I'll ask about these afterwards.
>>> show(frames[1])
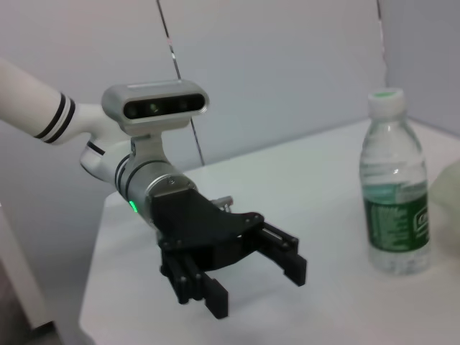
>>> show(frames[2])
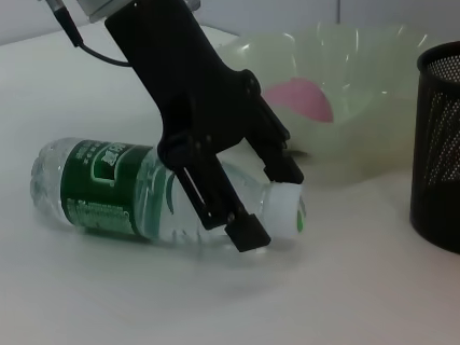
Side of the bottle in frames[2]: left.
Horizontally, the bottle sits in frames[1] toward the right.
